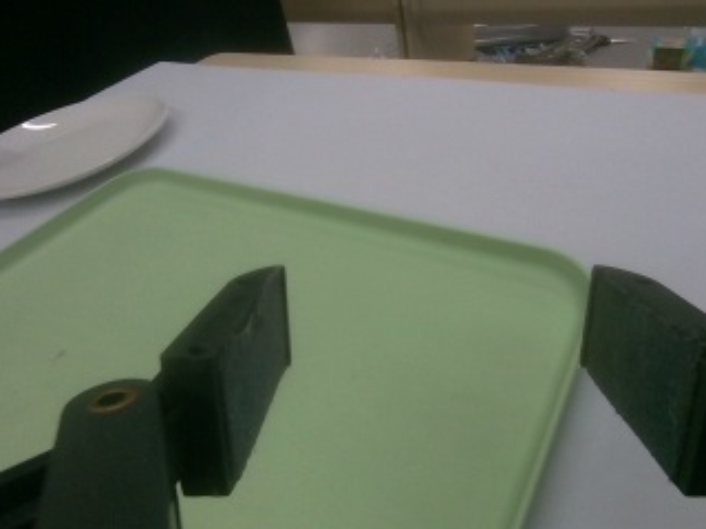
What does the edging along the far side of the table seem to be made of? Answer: It seems to be made of light-coloured wood.
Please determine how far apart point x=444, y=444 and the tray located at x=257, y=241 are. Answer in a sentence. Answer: From point x=444, y=444 to the tray located at x=257, y=241 it is 185mm.
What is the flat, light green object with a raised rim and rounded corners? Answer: It is a tray.
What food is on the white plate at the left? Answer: There is no food to be seen on the white plate; the part in view is empty.
